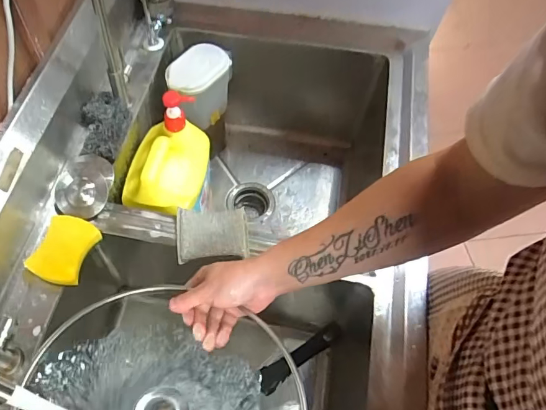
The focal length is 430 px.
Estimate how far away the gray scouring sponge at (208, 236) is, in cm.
65.5
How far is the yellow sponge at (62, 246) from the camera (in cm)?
64.8
